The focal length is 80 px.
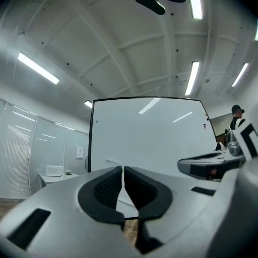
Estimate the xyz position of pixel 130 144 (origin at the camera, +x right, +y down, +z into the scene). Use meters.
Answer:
(0.009, 0.102, 0.498)

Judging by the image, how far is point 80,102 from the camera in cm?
291.1

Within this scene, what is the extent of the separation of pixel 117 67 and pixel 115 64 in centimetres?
12.7

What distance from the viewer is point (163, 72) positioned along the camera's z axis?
7.940 ft

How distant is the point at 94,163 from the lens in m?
0.438

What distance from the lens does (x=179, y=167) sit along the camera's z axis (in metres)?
0.124

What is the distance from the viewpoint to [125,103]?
2.013ft

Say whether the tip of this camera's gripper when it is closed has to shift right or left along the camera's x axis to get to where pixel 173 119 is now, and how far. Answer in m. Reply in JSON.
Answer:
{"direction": "right", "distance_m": 0.366}

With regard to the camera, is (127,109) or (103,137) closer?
(103,137)

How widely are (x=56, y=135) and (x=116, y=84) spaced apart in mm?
2963

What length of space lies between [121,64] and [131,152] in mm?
2650

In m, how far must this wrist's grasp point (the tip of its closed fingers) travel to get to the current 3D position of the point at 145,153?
0.403

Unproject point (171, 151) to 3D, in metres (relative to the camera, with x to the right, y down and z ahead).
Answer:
(0.298, 0.160, 0.493)

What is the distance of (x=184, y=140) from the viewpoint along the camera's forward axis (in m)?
0.528

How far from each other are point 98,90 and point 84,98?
0.700 meters

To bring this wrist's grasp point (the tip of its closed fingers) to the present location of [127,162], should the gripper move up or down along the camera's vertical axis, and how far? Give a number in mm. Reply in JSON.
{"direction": "down", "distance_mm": 155}

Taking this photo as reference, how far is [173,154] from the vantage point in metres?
0.488

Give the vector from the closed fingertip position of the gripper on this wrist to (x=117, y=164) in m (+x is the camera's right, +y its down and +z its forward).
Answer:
(-0.070, 0.166, 0.335)

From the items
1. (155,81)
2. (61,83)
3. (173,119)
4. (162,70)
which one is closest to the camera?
(173,119)

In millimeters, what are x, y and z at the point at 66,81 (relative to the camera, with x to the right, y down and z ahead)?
(-2109, -1652, 1849)

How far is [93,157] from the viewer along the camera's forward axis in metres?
0.449

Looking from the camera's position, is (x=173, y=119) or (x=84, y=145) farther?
(x=84, y=145)

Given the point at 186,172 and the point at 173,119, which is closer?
the point at 186,172

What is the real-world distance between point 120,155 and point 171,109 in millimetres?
570

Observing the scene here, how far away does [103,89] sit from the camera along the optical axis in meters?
2.847

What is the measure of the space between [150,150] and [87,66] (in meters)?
2.906

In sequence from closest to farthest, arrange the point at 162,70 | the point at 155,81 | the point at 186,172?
the point at 186,172, the point at 162,70, the point at 155,81
